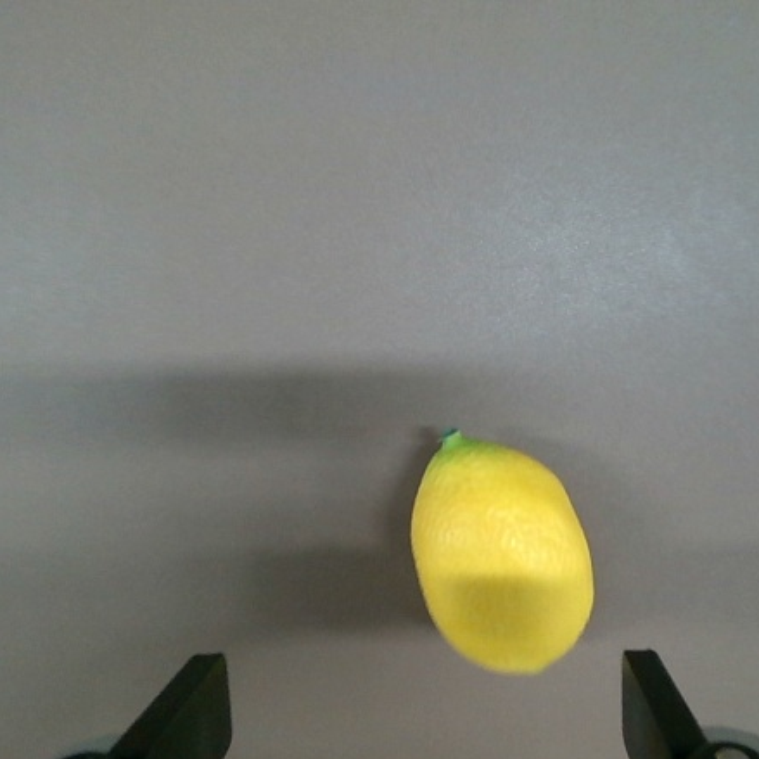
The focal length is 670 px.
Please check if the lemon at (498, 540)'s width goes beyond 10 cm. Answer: no
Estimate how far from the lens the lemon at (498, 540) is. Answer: Close to 0.212 m.
